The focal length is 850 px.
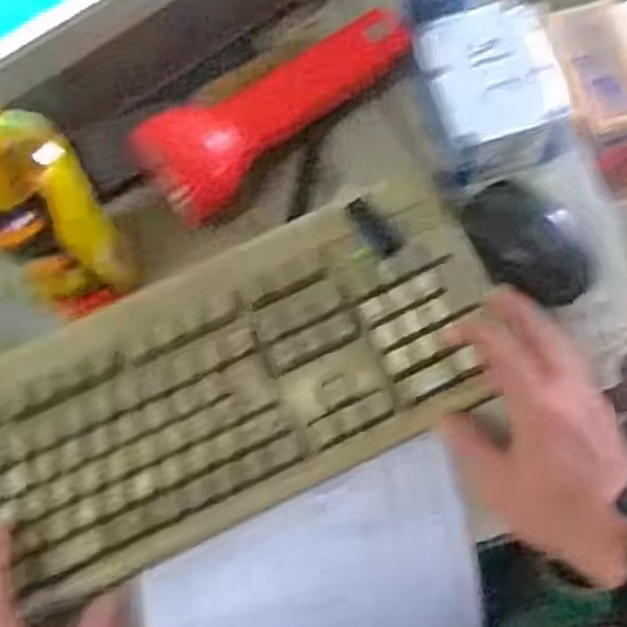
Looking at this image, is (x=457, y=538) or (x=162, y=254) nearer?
(x=457, y=538)

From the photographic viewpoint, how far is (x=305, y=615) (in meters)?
0.528

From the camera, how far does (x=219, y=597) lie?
52.6 centimetres

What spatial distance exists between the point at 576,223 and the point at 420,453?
0.192m

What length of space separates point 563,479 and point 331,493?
0.145 m

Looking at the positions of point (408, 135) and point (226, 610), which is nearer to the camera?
point (226, 610)

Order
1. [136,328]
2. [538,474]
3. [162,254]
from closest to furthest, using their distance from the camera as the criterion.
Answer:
1. [538,474]
2. [136,328]
3. [162,254]

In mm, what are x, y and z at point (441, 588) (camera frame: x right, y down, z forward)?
(81, 175, 532)

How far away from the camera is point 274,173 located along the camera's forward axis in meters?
0.638

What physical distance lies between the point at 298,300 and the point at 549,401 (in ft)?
0.571

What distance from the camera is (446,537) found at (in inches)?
20.96

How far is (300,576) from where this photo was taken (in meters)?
0.532

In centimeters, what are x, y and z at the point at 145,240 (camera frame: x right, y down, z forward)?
(-12.0, -5.1, 61.7)

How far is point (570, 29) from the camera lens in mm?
773

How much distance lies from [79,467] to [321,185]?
0.862ft

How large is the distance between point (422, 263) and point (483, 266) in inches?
1.68

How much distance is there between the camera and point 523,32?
0.595 meters

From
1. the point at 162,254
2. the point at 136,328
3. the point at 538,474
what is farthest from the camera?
the point at 162,254

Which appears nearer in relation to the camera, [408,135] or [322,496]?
[322,496]

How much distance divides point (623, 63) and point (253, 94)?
378mm

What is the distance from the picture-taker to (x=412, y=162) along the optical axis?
24.88 inches

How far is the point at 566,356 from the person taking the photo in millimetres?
512

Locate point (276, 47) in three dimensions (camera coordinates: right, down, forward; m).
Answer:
(-0.029, -0.211, 0.695)
